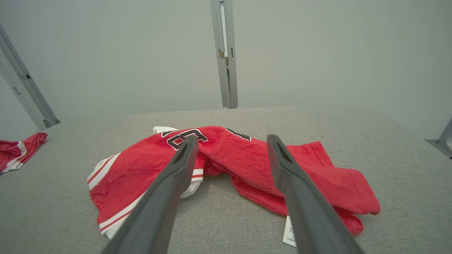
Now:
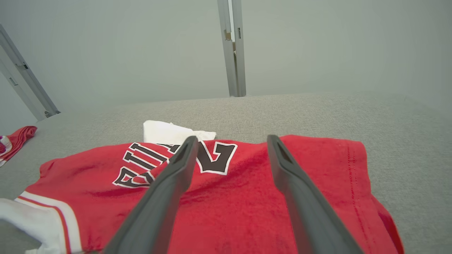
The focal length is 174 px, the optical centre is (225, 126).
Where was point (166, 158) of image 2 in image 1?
hidden
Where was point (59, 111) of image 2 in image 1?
[58, 119]
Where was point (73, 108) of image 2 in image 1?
[73, 116]
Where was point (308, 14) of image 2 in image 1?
[291, 37]
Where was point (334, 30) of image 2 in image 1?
[314, 51]
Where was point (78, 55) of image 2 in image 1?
[82, 67]
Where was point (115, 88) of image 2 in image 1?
[115, 98]
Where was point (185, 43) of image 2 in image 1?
[183, 59]
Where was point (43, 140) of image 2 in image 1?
[56, 146]
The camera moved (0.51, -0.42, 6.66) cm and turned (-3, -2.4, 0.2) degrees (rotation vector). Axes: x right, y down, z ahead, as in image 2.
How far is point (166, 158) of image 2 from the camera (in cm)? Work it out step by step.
Same point in image 1: hidden, so can't triangulate
Depth ≈ 22.4 cm
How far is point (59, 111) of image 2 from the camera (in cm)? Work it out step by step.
Same point in image 1: (58, 119)
Lens distortion: too large to triangulate
Depth ≈ 94.6 cm
